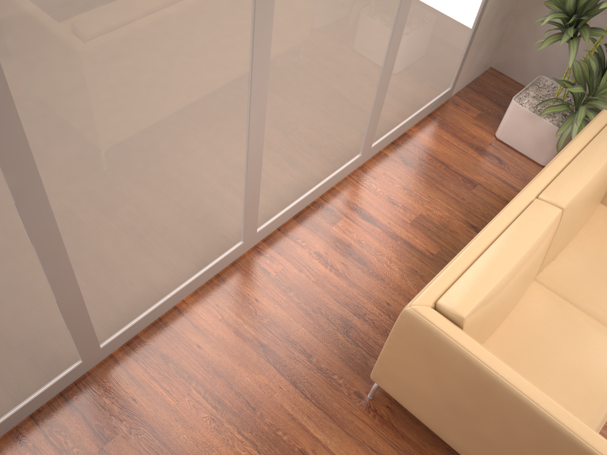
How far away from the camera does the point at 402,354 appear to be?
7.74 ft

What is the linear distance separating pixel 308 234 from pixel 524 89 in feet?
6.04

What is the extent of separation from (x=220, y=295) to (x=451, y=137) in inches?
80.0

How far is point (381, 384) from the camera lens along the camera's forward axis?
2612mm

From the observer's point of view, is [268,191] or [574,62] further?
[574,62]

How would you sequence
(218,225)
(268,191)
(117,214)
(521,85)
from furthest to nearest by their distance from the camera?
(521,85), (268,191), (218,225), (117,214)

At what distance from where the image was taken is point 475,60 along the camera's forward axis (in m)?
4.31

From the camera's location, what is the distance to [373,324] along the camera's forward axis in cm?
305

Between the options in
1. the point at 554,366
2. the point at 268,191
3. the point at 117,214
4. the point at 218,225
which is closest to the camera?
the point at 117,214

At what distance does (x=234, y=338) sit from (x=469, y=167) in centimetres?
200

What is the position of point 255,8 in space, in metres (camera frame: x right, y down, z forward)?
(-0.17, -0.77, 2.14)

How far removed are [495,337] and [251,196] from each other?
52.2 inches

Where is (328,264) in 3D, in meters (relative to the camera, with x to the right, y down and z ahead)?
(0.14, 0.21, 3.28)

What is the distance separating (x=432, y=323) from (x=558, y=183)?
1.01 metres

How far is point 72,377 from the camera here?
8.57ft

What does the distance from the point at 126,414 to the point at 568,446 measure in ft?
5.99

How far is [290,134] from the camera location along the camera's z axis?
113 inches

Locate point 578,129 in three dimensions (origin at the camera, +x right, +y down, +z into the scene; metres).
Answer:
(1.63, -0.57, 3.57)

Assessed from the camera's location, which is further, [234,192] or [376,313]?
[376,313]

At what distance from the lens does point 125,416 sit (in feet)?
8.48

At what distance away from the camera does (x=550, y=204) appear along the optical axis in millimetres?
2602

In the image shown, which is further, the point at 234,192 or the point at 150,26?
the point at 234,192

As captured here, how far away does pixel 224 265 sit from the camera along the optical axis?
312 centimetres
